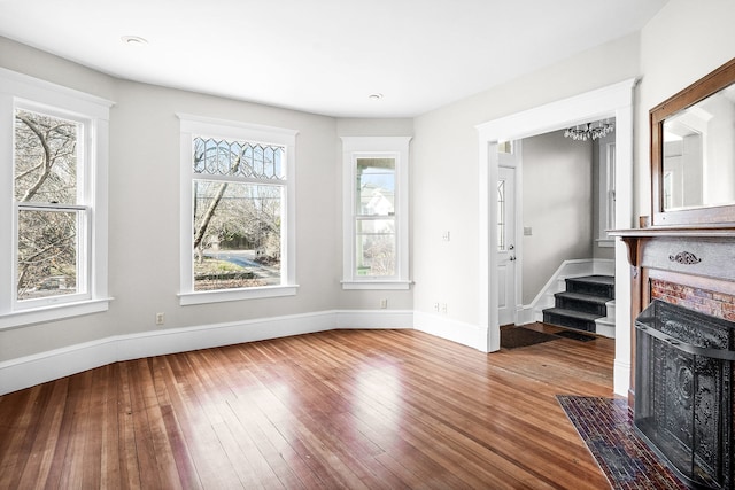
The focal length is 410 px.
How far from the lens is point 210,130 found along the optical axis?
180 inches

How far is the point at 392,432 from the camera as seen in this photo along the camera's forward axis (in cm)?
262

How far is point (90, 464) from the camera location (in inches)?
89.2

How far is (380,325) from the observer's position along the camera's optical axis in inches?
215

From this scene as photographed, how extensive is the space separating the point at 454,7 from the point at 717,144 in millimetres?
1769

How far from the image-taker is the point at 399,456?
7.67 feet

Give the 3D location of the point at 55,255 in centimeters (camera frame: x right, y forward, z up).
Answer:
(-281, 370, -9)

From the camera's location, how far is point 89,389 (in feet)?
11.0

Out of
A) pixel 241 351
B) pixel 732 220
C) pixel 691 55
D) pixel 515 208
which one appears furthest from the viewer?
pixel 515 208

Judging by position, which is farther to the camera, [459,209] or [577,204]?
[577,204]

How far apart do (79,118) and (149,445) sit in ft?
10.1

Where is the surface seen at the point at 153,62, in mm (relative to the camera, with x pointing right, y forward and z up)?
(-1917, 3672, 1634)

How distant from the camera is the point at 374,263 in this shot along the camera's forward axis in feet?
18.1

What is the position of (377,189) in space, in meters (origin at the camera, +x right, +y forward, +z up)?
(0.13, 5.52, 0.74)

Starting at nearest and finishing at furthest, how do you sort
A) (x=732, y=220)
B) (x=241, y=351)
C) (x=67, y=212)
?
(x=732, y=220)
(x=67, y=212)
(x=241, y=351)

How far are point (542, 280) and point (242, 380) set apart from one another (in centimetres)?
445

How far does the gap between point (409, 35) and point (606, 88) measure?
1.64 m

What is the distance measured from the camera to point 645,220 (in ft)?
9.77

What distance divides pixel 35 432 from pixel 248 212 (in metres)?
2.88

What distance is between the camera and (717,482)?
76.6 inches

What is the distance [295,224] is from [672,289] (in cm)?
389

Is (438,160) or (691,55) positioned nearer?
(691,55)

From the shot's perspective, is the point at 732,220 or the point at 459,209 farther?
the point at 459,209
